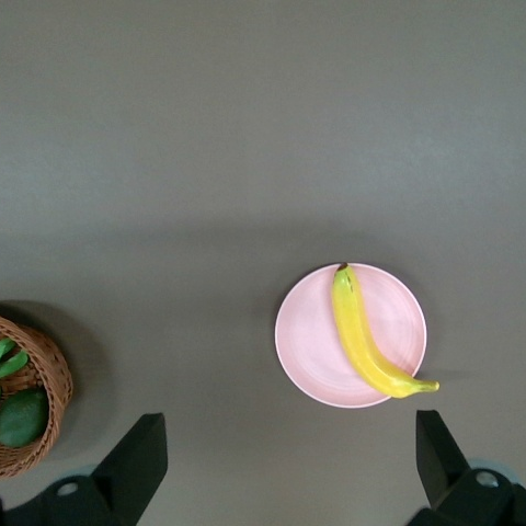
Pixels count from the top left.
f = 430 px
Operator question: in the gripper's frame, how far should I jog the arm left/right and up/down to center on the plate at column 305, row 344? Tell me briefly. It's 0.2 inches to the left and 3.7 inches down.
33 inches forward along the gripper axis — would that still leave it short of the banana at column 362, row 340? no
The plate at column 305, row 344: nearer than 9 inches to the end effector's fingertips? no
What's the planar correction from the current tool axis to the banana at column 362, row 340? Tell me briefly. Shift 2.7 inches to the right and 3.1 inches down.
